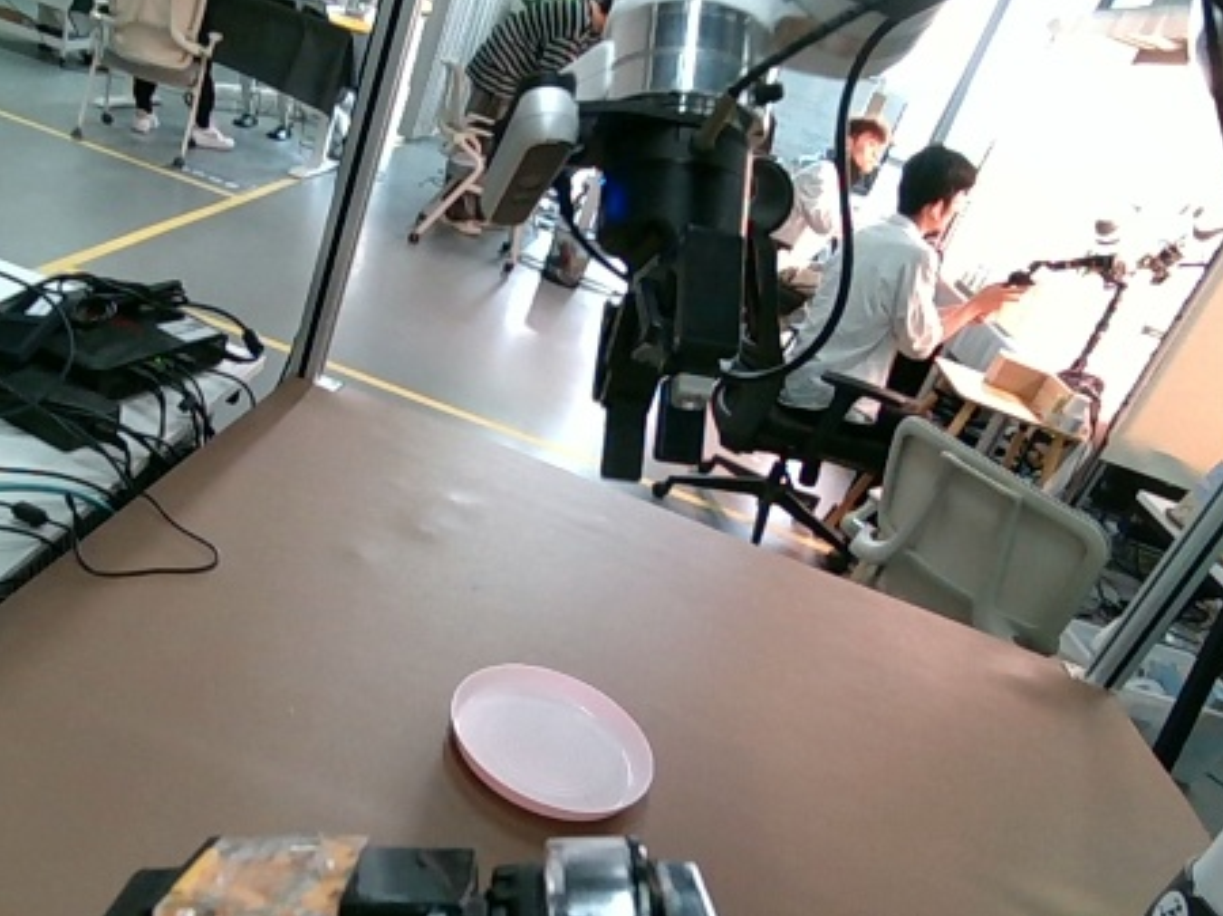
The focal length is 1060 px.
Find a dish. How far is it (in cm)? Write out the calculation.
Location: (539, 732)
Edge pixels: (454, 695), (646, 791)
Apparent size = √((646 − 454)² + (791 − 695)²) = 215 px
Physical size ≈ 19.3 cm
Distance = focal length × physical size / apparent size = 1060 × 19.3 / 215 = 95.2 cm
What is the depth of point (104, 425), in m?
1.220
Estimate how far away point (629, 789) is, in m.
0.937
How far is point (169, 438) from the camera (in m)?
1.285
